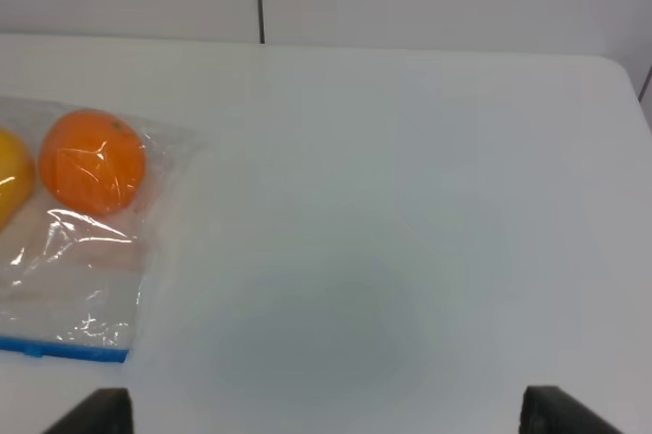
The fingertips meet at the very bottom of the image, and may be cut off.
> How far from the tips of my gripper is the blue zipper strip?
36.7 centimeters
